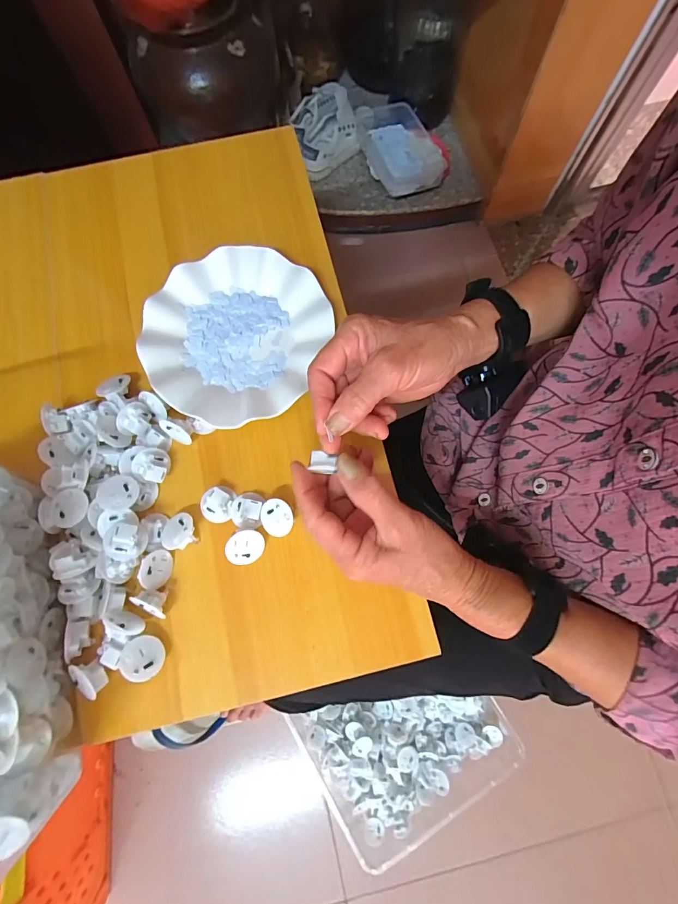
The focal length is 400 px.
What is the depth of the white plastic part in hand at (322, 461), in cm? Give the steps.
Endpoints: (307, 467), (337, 467)
True span ≈ 2.2 cm
Span in pixels = 337 - 307 = 30 px
Distance from the camera = focal length * true span / span in pixels = 400 * 2.2 / 30 = 29.3 cm
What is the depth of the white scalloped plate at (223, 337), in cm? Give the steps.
Endpoints: (138, 335), (334, 334)
True span ≈ 19.3 cm
Span in pixels = sqrt((334 - 138)^2 + (335 - 334)^2) = 196 px
Distance from the camera = focal length * true span / span in pixels = 400 * 19.3 / 196 = 39.4 cm
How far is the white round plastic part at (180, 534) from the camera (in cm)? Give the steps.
Endpoints: (180, 512), (180, 550)
True span ≈ 3.4 cm
Span in pixels = 550 - 512 = 38 px
Distance from the camera = focal length * true span / span in pixels = 400 * 3.4 / 38 = 35.8 cm
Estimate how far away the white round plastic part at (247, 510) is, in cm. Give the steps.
Endpoints: (246, 492), (246, 528)
True span ≈ 3.2 cm
Span in pixels = 528 - 492 = 36 px
Distance from the camera = focal length * true span / span in pixels = 400 * 3.2 / 36 = 35.6 cm
